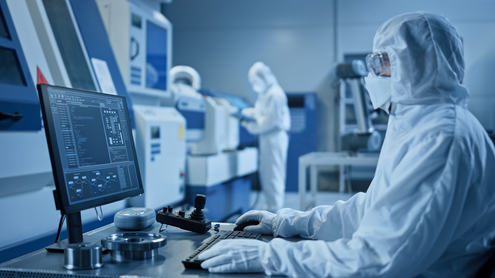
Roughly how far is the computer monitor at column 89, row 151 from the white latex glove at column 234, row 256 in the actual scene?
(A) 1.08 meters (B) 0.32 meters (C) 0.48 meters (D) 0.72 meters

C

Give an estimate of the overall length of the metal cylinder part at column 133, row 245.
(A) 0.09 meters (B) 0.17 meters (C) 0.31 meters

B

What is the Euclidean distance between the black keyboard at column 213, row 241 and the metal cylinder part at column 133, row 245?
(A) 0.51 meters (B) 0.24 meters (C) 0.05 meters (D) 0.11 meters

B

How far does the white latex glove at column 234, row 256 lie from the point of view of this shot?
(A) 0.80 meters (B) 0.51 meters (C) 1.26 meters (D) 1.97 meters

C

